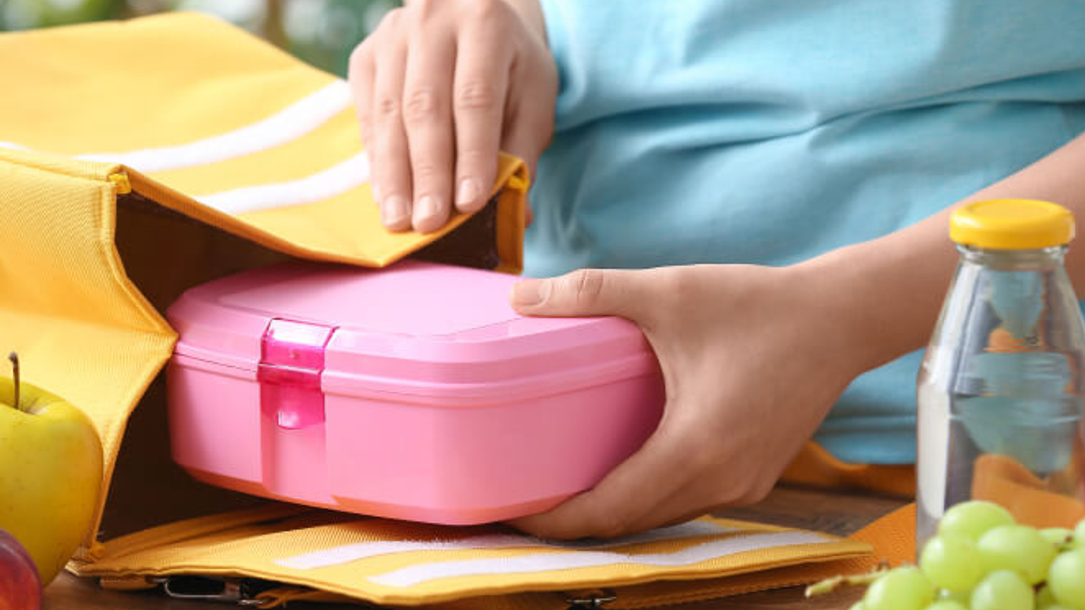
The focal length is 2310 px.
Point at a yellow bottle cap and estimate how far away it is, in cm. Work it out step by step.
Position in the image: (1012, 223)
Edge pixels: (951, 223), (1072, 225)
Apparent size = sqrt((1072 - 951)**2 + (225 - 223)**2) = 121 px
Physical size ~ 3.8 cm
Depth = focal length * physical size / apparent size = 2310 * 3.8 / 121 = 72.5 cm
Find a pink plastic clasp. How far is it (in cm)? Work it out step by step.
Position in the image: (294, 373)
Edge pixels: (292, 428), (294, 322)
Apparent size = sqrt((294 - 292)**2 + (428 - 322)**2) = 106 px
Physical size ~ 3.8 cm
Depth = focal length * physical size / apparent size = 2310 * 3.8 / 106 = 82.8 cm
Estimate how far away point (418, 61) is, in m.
0.975
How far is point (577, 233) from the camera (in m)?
1.056
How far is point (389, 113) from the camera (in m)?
0.974
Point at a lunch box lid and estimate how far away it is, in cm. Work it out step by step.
Position in the image: (400, 333)
Edge pixels: (167, 314), (653, 356)
Apparent size = sqrt((653 - 167)**2 + (356 - 314)**2) = 488 px
Physical size ~ 17.3 cm
Depth = focal length * physical size / apparent size = 2310 * 17.3 / 488 = 81.9 cm
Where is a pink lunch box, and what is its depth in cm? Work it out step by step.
Position in the image: (404, 394)
Edge pixels: (167, 374), (659, 414)
Apparent size = sqrt((659 - 167)**2 + (414 - 374)**2) = 494 px
Physical size ~ 17.4 cm
Depth = focal length * physical size / apparent size = 2310 * 17.4 / 494 = 81.4 cm
